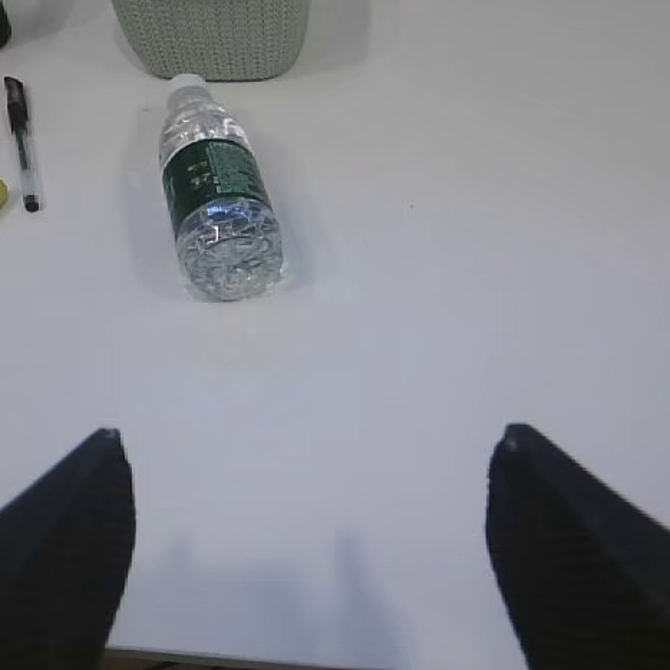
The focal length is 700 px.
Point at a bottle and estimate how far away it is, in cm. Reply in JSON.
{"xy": [227, 228], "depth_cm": 37.9}
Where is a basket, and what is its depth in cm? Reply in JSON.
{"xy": [223, 38], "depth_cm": 51.4}
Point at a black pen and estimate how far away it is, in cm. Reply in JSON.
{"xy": [16, 99], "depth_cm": 53.0}
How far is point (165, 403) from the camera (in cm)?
37.3
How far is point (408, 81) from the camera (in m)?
0.55
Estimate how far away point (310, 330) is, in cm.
40.2
